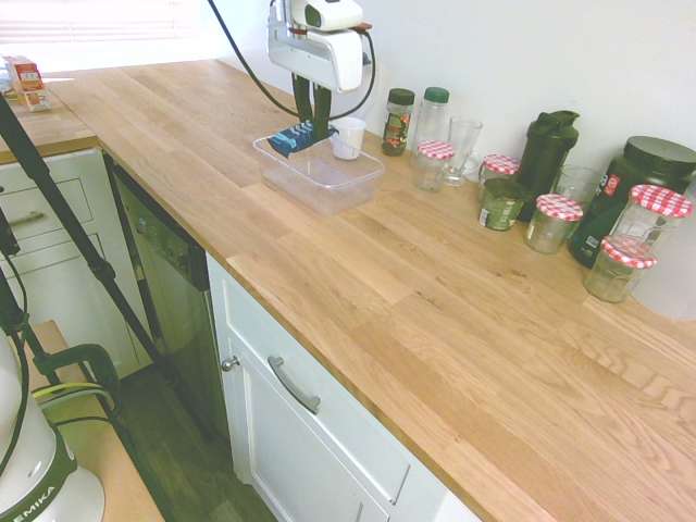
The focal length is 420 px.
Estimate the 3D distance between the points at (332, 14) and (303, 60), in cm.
9.8
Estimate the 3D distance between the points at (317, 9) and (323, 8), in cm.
0.9
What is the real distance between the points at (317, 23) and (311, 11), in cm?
1.6
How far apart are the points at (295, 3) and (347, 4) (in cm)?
6.8
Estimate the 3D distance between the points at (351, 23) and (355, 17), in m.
0.009
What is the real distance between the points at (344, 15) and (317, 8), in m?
0.04
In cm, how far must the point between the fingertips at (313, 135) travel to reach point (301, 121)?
3.0
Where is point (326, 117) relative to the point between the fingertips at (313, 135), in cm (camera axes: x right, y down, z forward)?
2.4, -1.6, -3.9
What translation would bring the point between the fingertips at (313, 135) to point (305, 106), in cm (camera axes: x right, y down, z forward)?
-1.2, -4.0, -2.5
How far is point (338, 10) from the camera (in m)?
0.54
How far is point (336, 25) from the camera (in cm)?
53.2
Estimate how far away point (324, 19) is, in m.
0.52
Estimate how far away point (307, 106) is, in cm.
68.8
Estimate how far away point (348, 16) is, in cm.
53.7
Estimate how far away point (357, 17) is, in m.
0.55
